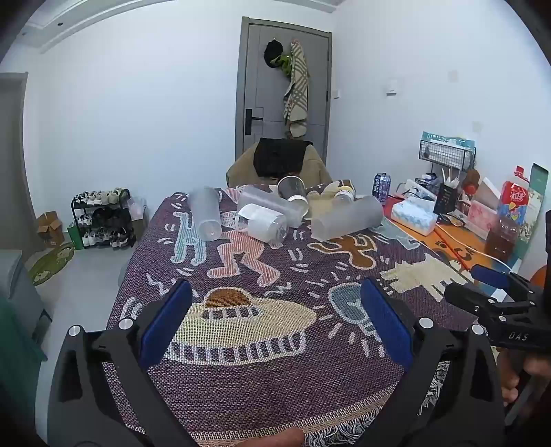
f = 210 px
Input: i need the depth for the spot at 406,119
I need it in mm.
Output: The spot at 406,119 is at a depth of 1015 mm.
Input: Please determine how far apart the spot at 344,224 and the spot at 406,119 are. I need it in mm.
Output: The spot at 344,224 and the spot at 406,119 sit about 1052 mm from each other.
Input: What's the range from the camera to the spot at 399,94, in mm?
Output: The estimated depth of the spot at 399,94 from the camera is 1001 mm.
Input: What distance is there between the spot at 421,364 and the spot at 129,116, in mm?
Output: The spot at 421,364 and the spot at 129,116 are 2115 mm apart.
